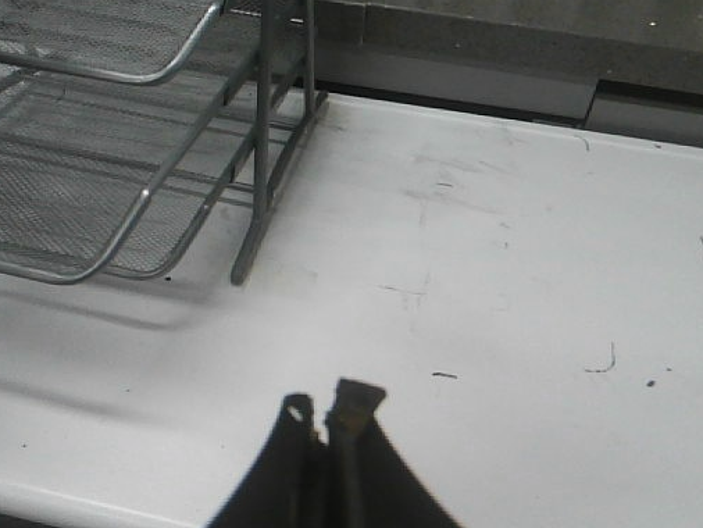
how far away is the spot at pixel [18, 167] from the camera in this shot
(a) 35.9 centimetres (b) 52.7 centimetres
(b)
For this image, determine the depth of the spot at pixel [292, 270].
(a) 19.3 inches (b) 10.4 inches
(a)
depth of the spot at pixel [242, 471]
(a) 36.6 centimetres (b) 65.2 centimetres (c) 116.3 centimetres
(a)
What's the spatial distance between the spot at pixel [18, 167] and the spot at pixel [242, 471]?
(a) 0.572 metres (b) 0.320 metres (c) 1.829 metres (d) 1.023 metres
(b)
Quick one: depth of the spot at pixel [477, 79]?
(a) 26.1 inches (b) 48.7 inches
(a)
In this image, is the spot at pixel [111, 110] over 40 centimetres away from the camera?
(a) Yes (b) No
(a)
